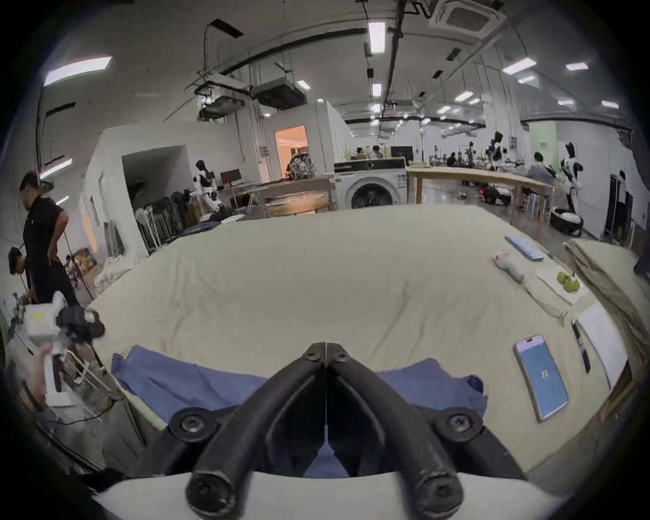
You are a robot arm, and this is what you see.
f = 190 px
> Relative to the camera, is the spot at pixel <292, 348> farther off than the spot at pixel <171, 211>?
no
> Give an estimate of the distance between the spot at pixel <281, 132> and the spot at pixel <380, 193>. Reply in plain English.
Roughly 6.26 m.
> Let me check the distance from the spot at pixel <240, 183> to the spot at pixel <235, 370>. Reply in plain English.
Roughly 6.39 m.
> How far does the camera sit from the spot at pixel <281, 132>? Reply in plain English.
Around 5.85 m.
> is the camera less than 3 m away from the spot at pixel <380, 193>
yes
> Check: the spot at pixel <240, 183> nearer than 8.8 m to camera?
yes
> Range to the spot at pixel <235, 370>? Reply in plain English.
Close to 0.28 m.
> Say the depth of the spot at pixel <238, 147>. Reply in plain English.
Maybe 5.43 m.
